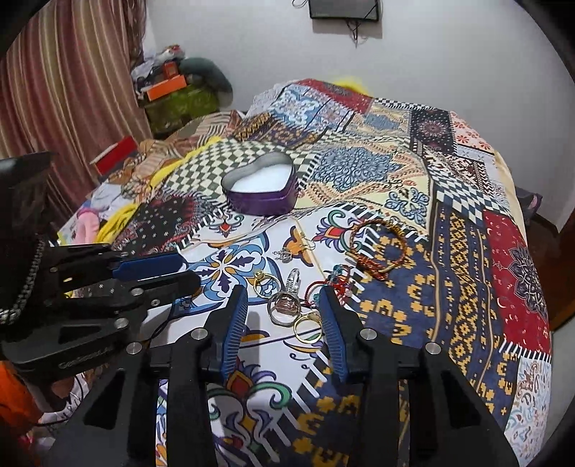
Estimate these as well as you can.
For this image, determine the depth of the surface at (444, 252). Answer: 17.7 cm
Depth reading at the surface at (249, 341)? Answer: 12.4 cm
How far back from the lens is the surface at (350, 204)? Answer: 20.6 cm
Checking: how far is the surface at (350, 204) from the surface at (242, 230)? Answer: 12.4 cm
